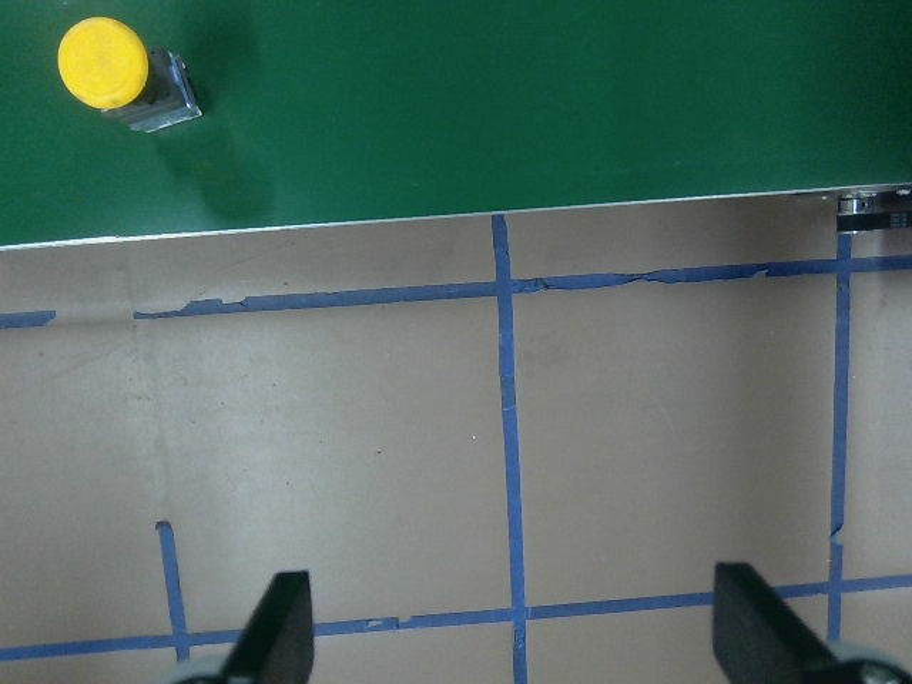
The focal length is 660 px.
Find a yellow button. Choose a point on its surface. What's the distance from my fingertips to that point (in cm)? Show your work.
Where the fingertips would meet: pixel (507, 580), depth ≈ 16.0 cm
Yellow button: pixel (103, 60), depth ≈ 30.1 cm
Forward = object depth - fingertip depth = 30.1 - 16.0 = 14.1 cm
Right of the fingertips ≈ -17.4 cm
Down from the fingertips ≈ -18.6 cm
Total distance = sqrt(forward^2 + right^2 + down^2) = sqrt(14.1^2 + (-17.4)^2 + (-18.6)^2) = 29.1 cm
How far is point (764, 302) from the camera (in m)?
0.464
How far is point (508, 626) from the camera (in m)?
0.491
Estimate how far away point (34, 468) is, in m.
0.459
